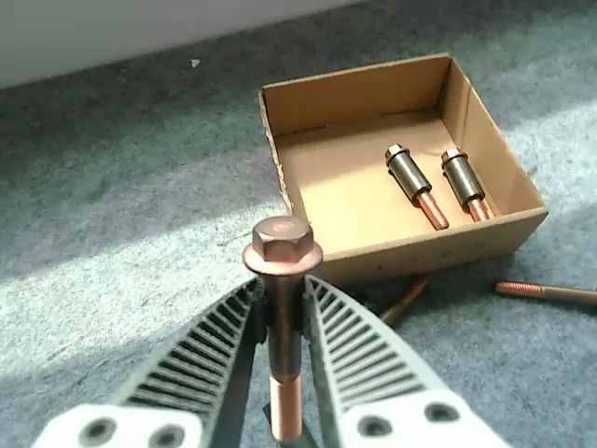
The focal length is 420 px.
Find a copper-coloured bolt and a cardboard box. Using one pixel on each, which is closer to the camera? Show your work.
Copper-coloured bolt: at (413, 182), depth ≈ 31.3 cm
Cardboard box: at (332, 123), depth ≈ 36.3 cm
Depths: 31.3 < 36.3
Closer to the camera: copper-coloured bolt
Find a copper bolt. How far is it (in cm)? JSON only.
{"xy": [513, 288], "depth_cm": 28.0}
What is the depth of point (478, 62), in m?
0.40
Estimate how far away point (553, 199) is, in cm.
32.3
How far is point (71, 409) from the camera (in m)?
0.26
